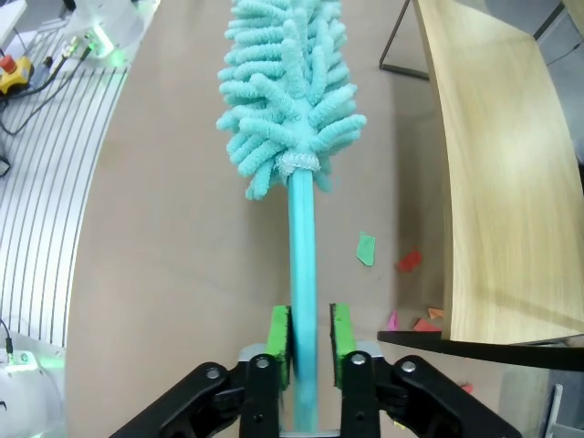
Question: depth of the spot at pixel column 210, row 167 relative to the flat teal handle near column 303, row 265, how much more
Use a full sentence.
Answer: Subtracting the depth of the flat teal handle near column 303, row 265 from that of the spot at pixel column 210, row 167 gives 28.0 cm.

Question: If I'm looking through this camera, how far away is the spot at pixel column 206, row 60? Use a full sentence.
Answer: In camera coordinates, the spot at pixel column 206, row 60 has a depth of 45.5 cm.

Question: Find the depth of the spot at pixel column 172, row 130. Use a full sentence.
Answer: The camera sees the spot at pixel column 172, row 130 at a depth of 42.4 cm.

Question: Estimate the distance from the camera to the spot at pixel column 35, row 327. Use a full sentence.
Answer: The camera sees the spot at pixel column 35, row 327 at a depth of 46.9 cm.

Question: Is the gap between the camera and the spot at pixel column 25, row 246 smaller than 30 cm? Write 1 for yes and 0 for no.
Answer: 0

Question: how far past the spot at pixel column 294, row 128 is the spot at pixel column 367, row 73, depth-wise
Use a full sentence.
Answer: Compared with the spot at pixel column 294, row 128, the spot at pixel column 367, row 73 is farther from the lens by 32.2 cm.

